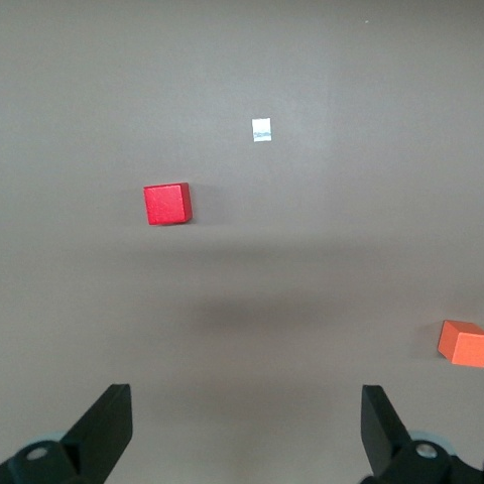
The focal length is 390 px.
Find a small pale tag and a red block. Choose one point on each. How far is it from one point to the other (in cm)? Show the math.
Small pale tag: pixel (261, 130), depth ≈ 53.4 cm
Red block: pixel (166, 202), depth ≈ 49.4 cm
Difference in the image plane ≈ 15.7 cm
Depth difference = 53.4 - 49.4 = 4.0 cm
Distance = √(difference in the image plane² + depth difference²) = √(15.7² + 4.0²) = 16.2 cm
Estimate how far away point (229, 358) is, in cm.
58.8
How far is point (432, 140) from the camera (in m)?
0.543
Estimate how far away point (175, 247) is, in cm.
55.7
